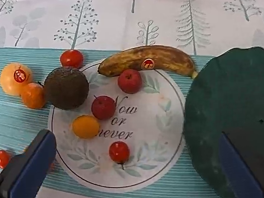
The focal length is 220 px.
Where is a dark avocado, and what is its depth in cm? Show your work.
Location: (66, 88)
Opposite edges: (62, 109), (69, 67)
Size in pixels = sqrt((69 - 62)**2 + (109 - 67)**2) = 43 px
Physical size ~ 5.8 cm
Depth = focal length * physical size / size in pixels = 220 * 5.8 / 43 = 29.7 cm
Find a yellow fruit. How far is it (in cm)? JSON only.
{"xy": [85, 126], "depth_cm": 27.9}
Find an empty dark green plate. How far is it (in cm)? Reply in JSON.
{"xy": [257, 119], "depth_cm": 28.1}
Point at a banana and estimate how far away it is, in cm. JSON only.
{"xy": [146, 61], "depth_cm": 31.9}
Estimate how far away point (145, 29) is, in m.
0.39
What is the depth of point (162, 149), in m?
0.28
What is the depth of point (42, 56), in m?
0.37
